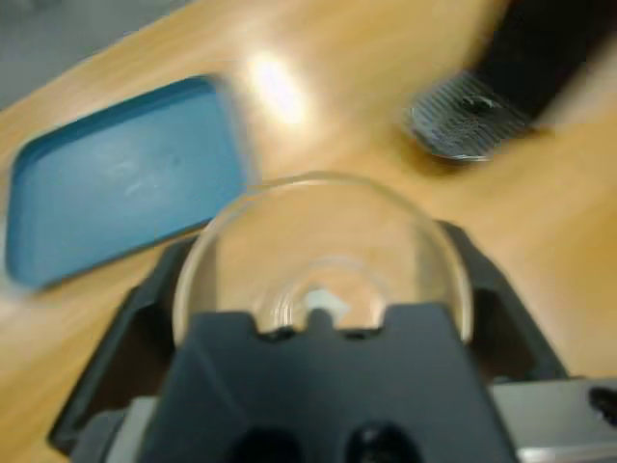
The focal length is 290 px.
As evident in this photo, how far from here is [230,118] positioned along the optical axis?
28.7 cm

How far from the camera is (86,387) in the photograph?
6.3 centimetres

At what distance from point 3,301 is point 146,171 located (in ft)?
0.556

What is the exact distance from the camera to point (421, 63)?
28.8cm

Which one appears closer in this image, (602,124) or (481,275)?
(481,275)

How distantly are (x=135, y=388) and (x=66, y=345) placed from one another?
0.714ft

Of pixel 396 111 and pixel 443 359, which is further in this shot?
pixel 396 111

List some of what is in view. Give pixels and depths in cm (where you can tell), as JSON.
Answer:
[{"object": "tumbler", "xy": [323, 261]}, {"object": "blue tray", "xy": [120, 174], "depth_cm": 27.6}]

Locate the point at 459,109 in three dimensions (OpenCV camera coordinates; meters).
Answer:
(0.118, -0.115, 0.233)

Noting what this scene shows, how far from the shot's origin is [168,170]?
272 mm

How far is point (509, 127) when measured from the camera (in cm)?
22.2

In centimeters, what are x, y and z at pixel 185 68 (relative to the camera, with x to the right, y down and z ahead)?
(-14.6, -20.5, 32.1)

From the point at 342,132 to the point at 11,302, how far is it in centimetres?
33.4

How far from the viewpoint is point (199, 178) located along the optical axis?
26.6 cm

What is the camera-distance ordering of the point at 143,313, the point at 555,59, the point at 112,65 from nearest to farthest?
1. the point at 143,313
2. the point at 555,59
3. the point at 112,65

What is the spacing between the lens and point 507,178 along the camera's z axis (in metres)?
0.236

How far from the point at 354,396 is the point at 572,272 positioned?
0.242 m

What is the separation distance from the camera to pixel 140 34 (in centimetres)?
35.0
